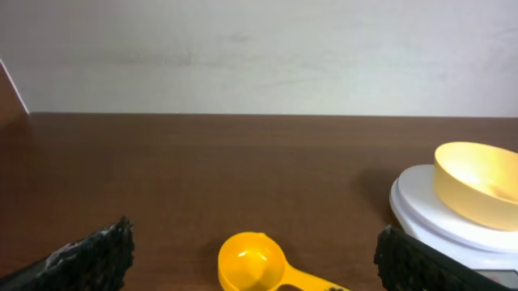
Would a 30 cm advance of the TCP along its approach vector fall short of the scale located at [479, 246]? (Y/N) N
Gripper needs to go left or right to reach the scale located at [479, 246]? right
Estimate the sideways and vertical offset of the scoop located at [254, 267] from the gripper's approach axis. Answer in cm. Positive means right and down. -0.5, 15.5
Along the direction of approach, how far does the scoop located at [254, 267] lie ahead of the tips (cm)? 11.3
